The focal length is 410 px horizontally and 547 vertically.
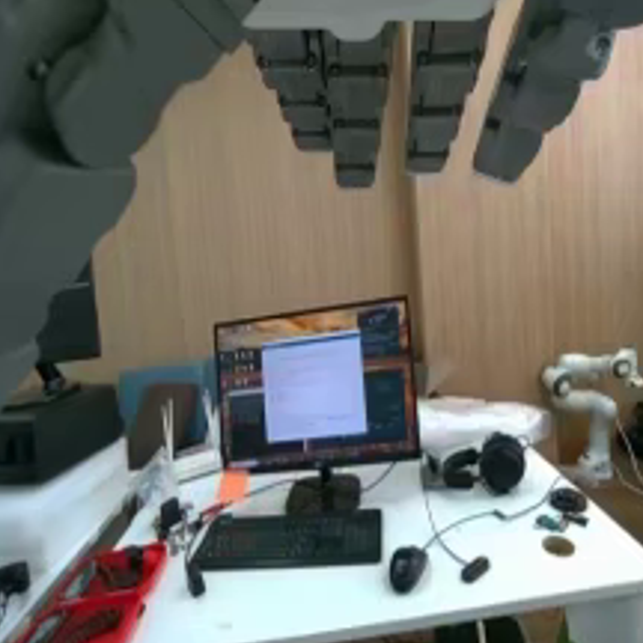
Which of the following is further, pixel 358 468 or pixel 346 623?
pixel 358 468

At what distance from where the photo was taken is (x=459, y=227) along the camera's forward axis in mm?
2455

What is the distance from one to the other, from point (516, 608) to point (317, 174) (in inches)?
89.15

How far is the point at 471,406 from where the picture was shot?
120.1cm

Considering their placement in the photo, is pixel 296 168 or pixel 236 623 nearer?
pixel 236 623

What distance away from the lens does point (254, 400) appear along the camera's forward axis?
1083mm

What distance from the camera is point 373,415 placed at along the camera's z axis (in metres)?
1.03

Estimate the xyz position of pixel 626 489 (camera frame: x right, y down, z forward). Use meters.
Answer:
(1.786, 0.742, 2.329)

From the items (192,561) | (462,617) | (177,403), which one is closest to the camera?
(462,617)

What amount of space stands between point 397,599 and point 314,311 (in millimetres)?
542

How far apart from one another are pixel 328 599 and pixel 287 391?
0.41 metres

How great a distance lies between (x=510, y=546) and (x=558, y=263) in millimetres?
2139

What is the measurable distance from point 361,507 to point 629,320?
2497mm

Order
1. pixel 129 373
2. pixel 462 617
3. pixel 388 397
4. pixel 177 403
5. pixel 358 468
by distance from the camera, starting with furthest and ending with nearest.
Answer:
pixel 129 373
pixel 177 403
pixel 358 468
pixel 388 397
pixel 462 617

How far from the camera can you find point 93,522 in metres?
1.12

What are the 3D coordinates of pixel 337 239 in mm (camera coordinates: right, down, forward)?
(108, -404, 2668)

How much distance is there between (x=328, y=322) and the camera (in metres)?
1.06

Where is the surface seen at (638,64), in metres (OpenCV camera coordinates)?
(2.029, -1.244, 2.532)

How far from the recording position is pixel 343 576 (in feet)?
2.70

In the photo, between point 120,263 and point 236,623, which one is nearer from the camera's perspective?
point 236,623

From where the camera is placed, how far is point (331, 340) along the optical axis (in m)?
1.06

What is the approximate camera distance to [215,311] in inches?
105.71

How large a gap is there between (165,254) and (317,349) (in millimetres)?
1931
